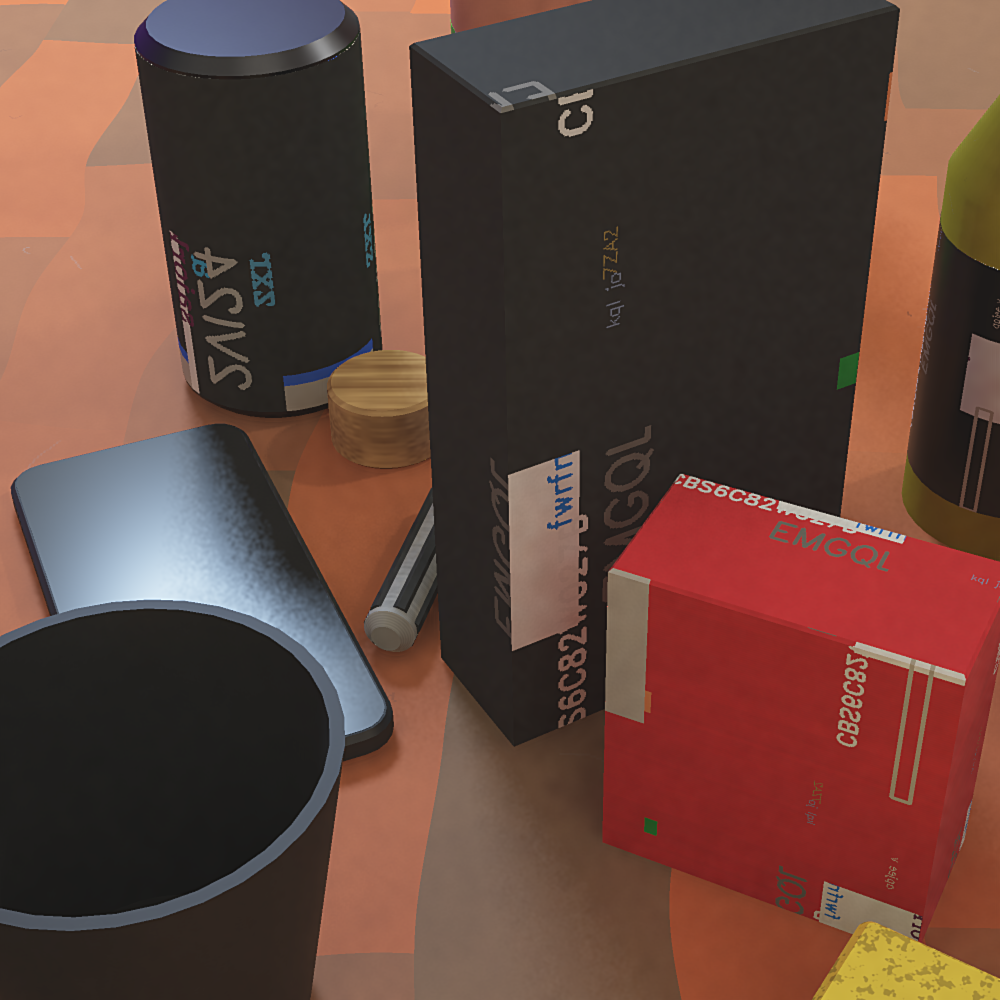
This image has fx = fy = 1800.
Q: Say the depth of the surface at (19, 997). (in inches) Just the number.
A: 13.2
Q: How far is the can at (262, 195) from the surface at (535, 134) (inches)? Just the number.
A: 7.2
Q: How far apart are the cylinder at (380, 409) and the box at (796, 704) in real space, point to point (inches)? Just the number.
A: 8.1
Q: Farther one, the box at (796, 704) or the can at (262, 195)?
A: can
